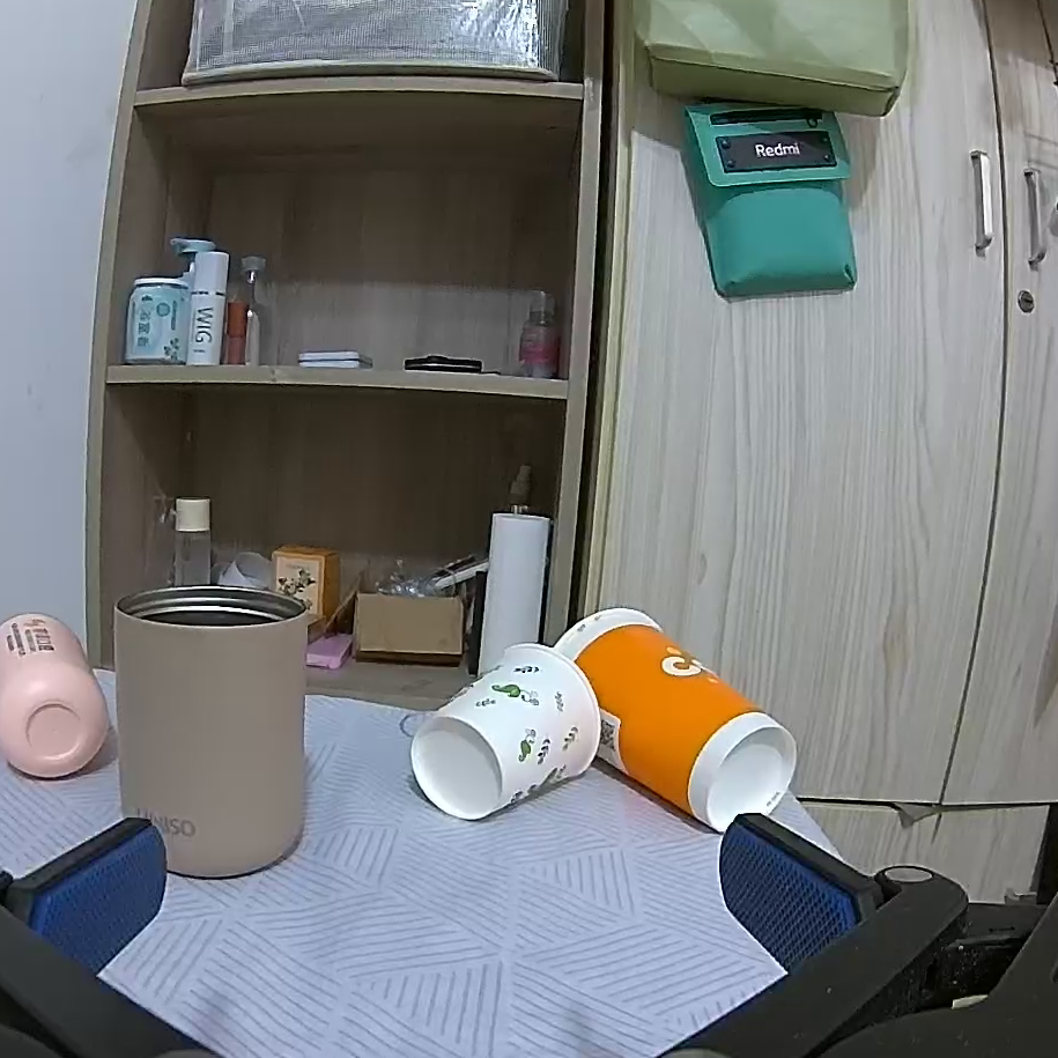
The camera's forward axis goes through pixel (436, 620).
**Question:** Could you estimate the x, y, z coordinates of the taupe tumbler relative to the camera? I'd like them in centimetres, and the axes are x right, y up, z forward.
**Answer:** [-8.2, -3.0, 30.4]

